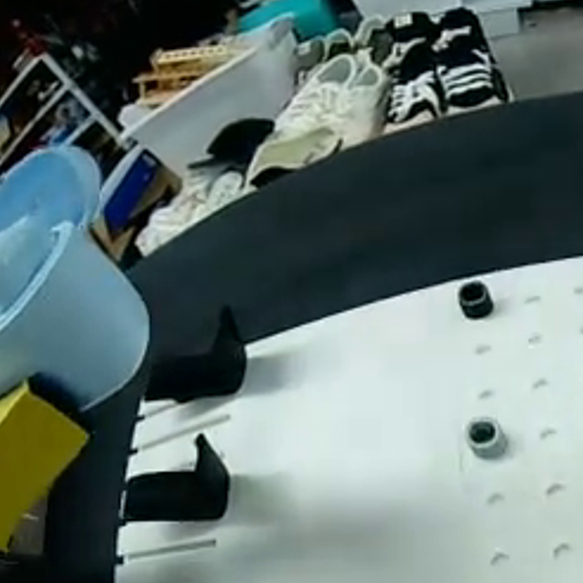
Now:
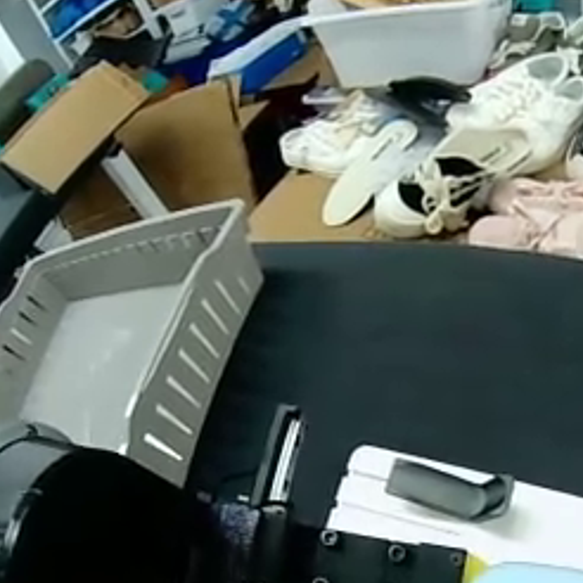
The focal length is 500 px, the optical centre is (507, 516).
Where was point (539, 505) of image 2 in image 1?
[303, 343]
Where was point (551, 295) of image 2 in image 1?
[308, 187]
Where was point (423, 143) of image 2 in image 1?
[249, 183]
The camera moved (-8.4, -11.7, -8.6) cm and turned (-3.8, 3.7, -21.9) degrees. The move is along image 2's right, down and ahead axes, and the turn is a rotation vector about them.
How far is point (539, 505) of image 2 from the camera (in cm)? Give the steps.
Same point in image 1: (303, 343)
Lens distortion: too large to triangulate
Depth ≈ 27.7 cm
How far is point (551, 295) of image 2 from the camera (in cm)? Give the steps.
Same point in image 1: (308, 187)
Lens distortion: too large to triangulate
Depth ≈ 32.3 cm
